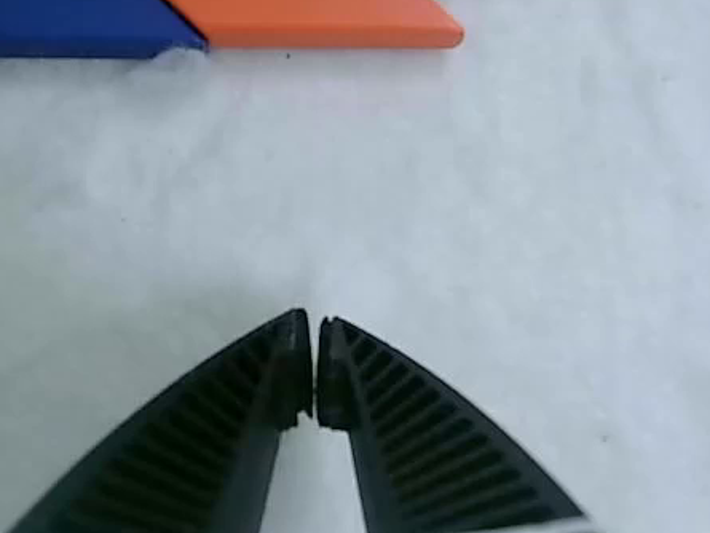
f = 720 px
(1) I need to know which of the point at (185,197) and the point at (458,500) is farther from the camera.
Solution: The point at (185,197).
